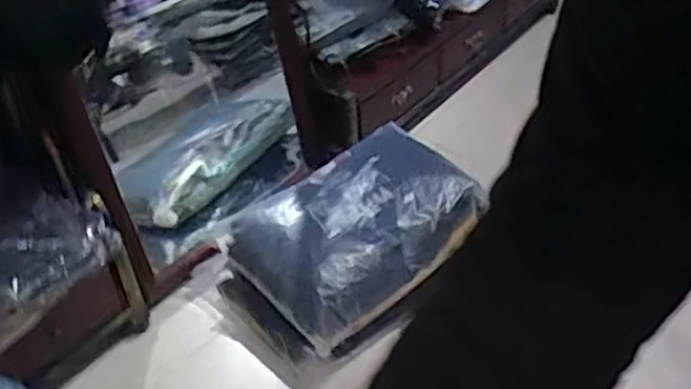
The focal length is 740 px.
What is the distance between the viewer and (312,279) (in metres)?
1.42

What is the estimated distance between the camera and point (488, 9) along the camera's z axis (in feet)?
6.84

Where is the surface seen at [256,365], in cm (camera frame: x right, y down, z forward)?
(-18.1, 34.8, 151.0)

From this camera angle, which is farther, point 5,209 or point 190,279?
point 190,279

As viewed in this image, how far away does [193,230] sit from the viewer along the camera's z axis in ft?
5.71

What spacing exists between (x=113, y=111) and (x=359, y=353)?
1.55 m

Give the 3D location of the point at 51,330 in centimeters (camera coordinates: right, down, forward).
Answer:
(-52.3, 24.2, 132.1)

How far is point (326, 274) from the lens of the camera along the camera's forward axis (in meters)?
1.43

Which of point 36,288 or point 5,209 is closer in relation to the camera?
point 36,288

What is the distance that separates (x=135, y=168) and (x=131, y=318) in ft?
1.37

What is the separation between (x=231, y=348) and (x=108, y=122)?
1384 mm

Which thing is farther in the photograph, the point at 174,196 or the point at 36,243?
the point at 174,196

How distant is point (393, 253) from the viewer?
148.3 centimetres

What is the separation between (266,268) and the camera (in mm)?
1426

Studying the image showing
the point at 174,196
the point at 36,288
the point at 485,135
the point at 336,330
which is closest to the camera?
the point at 36,288

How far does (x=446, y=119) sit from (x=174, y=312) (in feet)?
3.16

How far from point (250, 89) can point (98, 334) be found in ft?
4.64

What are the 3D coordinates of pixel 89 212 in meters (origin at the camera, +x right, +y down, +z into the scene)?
(-0.476, 0.034, 1.380)

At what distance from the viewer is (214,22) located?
106.81 inches

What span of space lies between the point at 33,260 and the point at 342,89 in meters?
0.81

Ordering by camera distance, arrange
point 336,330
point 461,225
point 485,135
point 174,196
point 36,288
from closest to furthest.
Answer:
point 36,288 → point 336,330 → point 461,225 → point 174,196 → point 485,135

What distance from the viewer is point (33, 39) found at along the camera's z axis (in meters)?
1.18

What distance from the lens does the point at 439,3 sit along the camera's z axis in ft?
6.40
